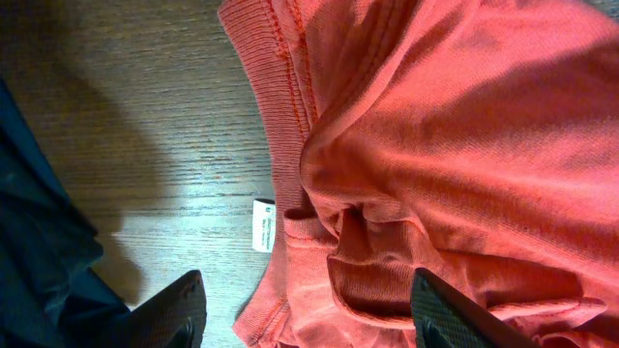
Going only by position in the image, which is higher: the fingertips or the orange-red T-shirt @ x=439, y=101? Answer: The orange-red T-shirt @ x=439, y=101 is higher in the image.
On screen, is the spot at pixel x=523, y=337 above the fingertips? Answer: No.
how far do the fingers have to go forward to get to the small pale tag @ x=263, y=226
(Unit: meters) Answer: The small pale tag @ x=263, y=226 is 0.060 m ahead.
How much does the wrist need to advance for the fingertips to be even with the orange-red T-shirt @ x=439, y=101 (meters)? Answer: About 0.036 m along the axis.
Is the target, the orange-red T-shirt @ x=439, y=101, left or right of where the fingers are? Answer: My answer: right.
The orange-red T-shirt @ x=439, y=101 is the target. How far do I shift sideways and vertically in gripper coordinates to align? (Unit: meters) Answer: It's 0.045 m to the right and 0.048 m up.
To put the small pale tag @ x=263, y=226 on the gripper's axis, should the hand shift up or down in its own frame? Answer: In the gripper's frame, pointing straight at the small pale tag @ x=263, y=226 requires the gripper to move down.
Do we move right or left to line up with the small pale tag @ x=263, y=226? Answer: Left!
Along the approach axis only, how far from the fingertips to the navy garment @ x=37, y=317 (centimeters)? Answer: 2.4 cm or so.
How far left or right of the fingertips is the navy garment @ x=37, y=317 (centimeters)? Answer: About 11.9 cm to the left.
